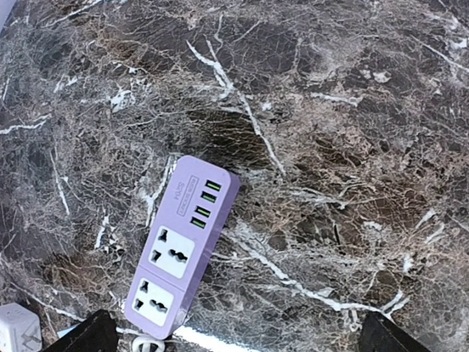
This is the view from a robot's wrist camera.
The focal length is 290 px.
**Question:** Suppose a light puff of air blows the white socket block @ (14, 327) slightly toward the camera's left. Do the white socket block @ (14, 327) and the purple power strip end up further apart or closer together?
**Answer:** Further apart

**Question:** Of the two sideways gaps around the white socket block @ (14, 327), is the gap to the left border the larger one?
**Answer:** No

